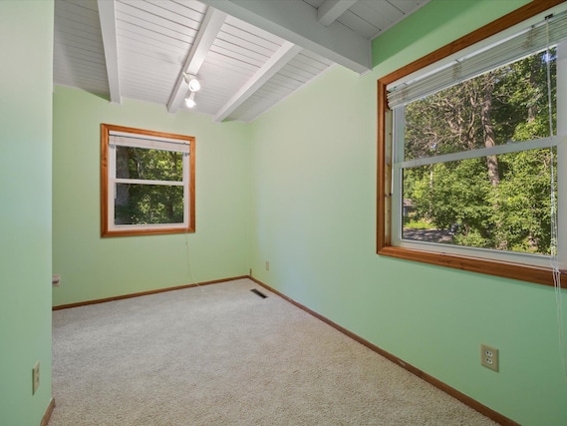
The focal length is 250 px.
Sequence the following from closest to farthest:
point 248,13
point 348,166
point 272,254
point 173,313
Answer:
point 248,13 < point 348,166 < point 173,313 < point 272,254

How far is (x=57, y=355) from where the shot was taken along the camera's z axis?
1963mm

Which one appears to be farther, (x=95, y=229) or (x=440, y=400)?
(x=95, y=229)

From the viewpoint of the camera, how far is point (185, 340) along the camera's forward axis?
2.17m

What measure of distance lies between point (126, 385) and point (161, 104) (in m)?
3.16

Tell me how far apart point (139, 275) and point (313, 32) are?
10.9 feet

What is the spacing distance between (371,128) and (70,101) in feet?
10.9

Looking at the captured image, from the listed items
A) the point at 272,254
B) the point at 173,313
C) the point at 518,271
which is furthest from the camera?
the point at 272,254

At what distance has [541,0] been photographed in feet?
3.78

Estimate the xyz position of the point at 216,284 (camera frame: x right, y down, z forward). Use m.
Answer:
(-0.99, 1.07, 3.70)

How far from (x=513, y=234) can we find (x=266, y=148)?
9.40ft

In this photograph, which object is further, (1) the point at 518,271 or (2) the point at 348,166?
(2) the point at 348,166

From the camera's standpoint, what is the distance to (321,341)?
2141mm

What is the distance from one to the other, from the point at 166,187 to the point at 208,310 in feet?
6.01

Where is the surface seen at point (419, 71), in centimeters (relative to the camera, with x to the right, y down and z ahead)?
(94, -98, 169)

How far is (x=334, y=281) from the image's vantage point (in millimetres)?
2401

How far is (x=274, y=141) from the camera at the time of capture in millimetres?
3350

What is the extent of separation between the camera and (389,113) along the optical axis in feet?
6.34

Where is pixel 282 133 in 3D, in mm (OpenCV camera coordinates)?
(-7, -1032, 3178)

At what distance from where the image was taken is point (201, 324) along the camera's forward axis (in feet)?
8.07

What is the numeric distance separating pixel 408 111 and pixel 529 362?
1711mm

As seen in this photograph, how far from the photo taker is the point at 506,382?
1.29 m
